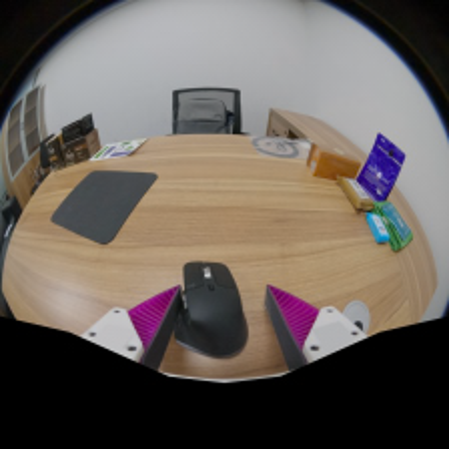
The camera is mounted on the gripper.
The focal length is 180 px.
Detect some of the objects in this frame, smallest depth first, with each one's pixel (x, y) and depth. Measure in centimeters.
1. black computer mouse: [211, 321]; 14.2 cm
2. black mouse pad: [99, 205]; 30.0 cm
3. brown small box: [351, 189]; 34.2 cm
4. brown small box: [329, 163]; 38.3 cm
5. black mesh office chair: [207, 111]; 82.0 cm

